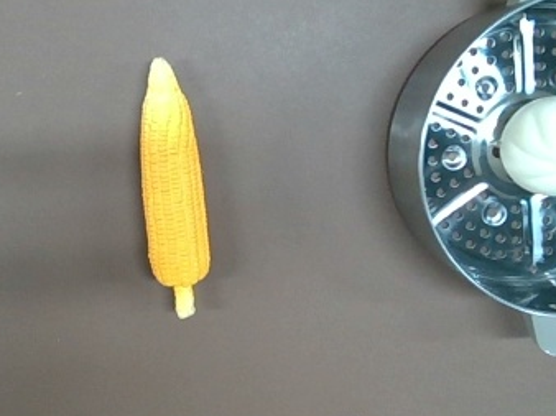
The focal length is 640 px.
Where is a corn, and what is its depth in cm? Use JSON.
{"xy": [171, 171], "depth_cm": 49.1}
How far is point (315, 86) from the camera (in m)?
0.516
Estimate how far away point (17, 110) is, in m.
0.523
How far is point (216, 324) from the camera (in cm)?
55.3
